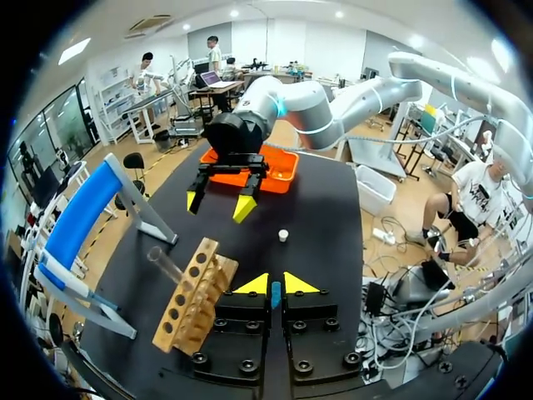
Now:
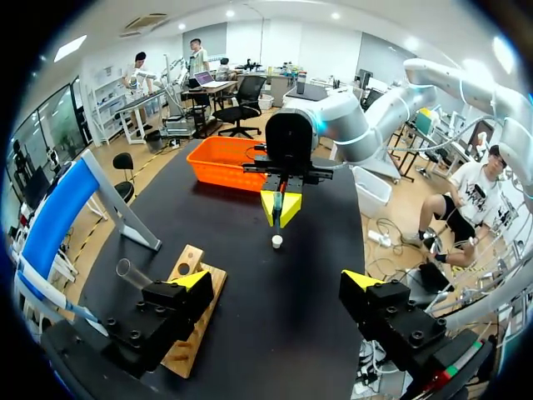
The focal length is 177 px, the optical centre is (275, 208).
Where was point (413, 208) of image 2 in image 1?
[418, 207]
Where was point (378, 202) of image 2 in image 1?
[383, 200]
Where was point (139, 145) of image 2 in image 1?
[148, 144]
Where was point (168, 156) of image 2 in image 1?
[178, 155]
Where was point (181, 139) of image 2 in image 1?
[189, 138]
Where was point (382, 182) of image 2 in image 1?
[387, 180]
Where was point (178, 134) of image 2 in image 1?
[187, 134]
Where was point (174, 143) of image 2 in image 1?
[183, 143]
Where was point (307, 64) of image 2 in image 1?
[313, 63]
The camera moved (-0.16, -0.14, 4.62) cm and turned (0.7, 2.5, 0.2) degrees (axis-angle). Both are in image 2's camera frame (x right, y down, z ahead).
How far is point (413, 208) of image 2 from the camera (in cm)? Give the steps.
Same point in image 1: (418, 207)
Lens distortion: too large to triangulate
Depth ≈ 165.5 cm
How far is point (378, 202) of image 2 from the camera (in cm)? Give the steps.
Same point in image 1: (383, 200)
Lens distortion: too large to triangulate
Depth ≈ 128.8 cm
